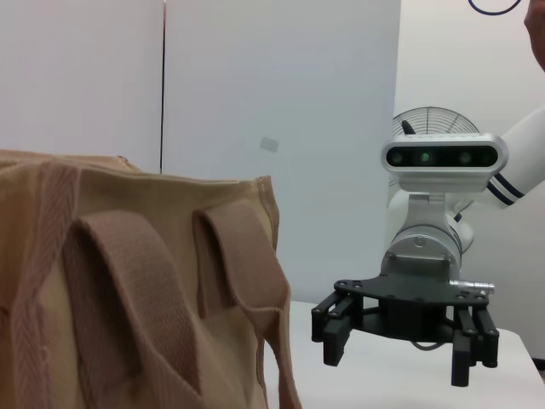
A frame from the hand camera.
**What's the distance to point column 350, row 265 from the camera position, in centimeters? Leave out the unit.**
83.7

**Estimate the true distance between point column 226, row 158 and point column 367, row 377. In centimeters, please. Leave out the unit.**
45.9

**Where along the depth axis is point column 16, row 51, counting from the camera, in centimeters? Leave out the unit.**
59.6

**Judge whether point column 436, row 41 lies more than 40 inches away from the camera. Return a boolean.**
True

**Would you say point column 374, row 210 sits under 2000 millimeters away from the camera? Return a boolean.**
True

